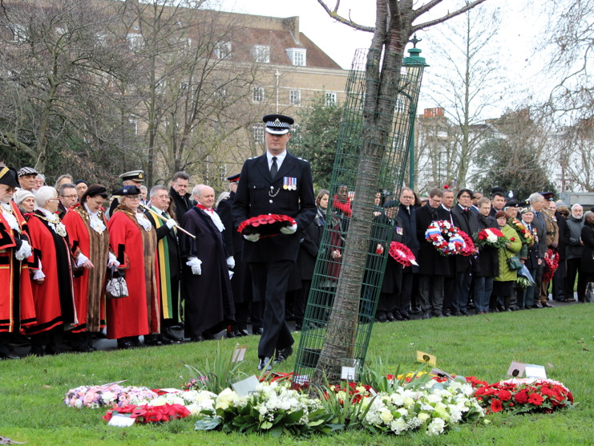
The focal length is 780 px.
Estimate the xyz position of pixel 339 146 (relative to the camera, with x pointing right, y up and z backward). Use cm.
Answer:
(35, 64, -652)

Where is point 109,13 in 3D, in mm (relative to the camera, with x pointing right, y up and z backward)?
(-6212, 6941, -25876)

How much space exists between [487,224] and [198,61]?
22541 mm

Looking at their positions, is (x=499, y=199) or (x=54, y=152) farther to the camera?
(x=54, y=152)

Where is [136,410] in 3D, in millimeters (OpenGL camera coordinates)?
(-1215, -1419, -5903)

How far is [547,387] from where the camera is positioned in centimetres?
639

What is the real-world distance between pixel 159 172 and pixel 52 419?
33129mm

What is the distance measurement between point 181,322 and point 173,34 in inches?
880

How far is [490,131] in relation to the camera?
41084mm

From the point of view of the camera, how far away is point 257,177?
8.35 m

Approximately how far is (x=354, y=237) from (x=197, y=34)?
30.4 m

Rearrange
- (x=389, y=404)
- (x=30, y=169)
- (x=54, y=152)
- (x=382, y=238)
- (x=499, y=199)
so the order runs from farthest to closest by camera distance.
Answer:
(x=54, y=152) > (x=499, y=199) > (x=30, y=169) > (x=382, y=238) > (x=389, y=404)

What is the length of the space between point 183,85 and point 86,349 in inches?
1013

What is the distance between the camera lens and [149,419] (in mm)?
5833

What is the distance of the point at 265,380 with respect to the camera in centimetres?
634

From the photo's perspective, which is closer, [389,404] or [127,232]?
[389,404]

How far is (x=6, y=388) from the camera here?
7.14m

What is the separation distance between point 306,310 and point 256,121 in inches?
1229

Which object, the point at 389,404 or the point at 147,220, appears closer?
the point at 389,404

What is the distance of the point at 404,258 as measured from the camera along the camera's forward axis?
1349 centimetres

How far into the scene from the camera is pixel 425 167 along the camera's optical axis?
47800mm

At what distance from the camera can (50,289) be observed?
9.99 metres

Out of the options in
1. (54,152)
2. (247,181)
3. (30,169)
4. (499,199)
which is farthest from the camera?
(54,152)
